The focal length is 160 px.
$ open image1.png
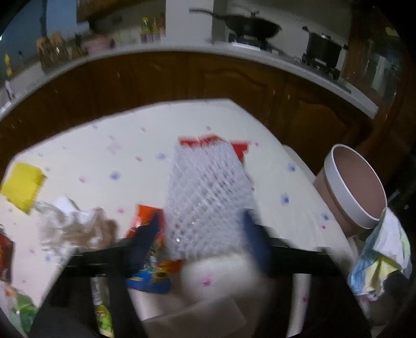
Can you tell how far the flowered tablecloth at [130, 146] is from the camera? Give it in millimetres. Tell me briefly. Around 251 millimeters.
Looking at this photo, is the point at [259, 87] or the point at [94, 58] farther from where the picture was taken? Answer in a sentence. The point at [94, 58] is further away.
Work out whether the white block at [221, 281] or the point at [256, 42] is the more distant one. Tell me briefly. The point at [256, 42], by depth.
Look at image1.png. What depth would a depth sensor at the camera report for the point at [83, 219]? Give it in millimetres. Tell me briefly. Around 120 millimeters.
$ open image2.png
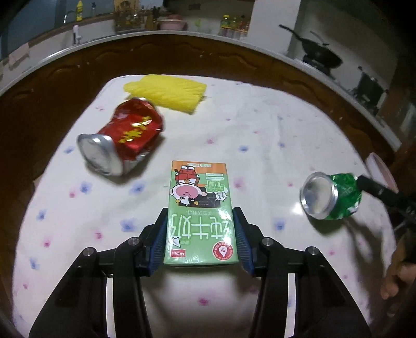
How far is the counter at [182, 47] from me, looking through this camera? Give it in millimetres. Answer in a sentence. I'd say 958 millimeters.
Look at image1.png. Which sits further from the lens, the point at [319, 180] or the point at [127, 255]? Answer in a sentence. It's the point at [319, 180].
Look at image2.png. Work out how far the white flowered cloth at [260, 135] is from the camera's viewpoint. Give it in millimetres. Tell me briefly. Roughly 238 millimeters from the viewpoint.
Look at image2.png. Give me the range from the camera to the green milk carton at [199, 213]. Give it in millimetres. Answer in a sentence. The camera is 108 millimeters from the green milk carton at [199, 213].
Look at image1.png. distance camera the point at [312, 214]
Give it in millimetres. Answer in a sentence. The depth is 179 millimeters.
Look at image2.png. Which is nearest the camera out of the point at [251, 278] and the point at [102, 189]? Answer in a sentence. The nearer one is the point at [251, 278].
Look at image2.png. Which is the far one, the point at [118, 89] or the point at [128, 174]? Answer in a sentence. The point at [118, 89] is deeper.
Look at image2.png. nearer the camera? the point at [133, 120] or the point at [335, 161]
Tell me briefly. Closer: the point at [133, 120]
